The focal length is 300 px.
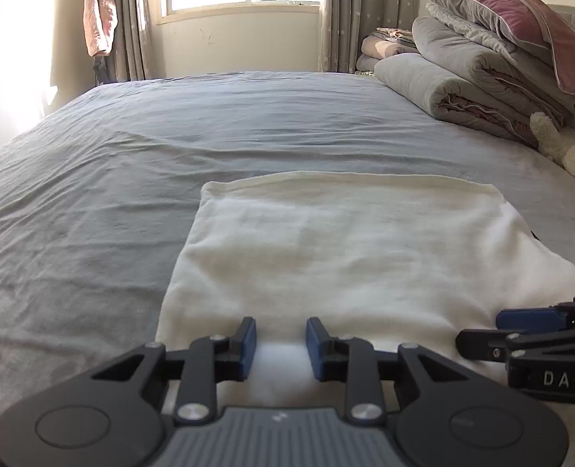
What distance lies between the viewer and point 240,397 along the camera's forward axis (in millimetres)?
123

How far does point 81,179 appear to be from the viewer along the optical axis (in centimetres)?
34.8

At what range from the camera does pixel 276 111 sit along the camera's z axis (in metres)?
0.59

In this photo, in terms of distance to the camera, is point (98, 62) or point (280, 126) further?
point (98, 62)

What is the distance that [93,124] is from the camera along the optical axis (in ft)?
2.07

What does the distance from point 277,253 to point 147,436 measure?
6.28 inches

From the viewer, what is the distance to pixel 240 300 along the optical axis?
163 mm

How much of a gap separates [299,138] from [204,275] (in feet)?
1.09

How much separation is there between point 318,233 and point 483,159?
0.42 m

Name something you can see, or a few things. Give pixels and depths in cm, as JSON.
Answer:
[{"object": "grey bedsheet", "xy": [84, 214], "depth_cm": 27.7}, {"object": "cream-white garment", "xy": [346, 250], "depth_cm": 21.3}]

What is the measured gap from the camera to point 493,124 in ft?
2.05

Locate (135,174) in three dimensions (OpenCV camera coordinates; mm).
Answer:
(-201, -82, 351)

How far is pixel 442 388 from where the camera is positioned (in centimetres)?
6.1

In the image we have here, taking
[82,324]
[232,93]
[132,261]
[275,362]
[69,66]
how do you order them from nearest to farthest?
[275,362], [82,324], [132,261], [232,93], [69,66]

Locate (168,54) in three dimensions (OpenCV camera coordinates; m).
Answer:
(-0.964, -1.509, 1.984)

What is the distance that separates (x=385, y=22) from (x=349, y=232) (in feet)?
8.16

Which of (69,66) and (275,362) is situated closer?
(275,362)

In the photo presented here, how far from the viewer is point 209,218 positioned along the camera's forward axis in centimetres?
23.7
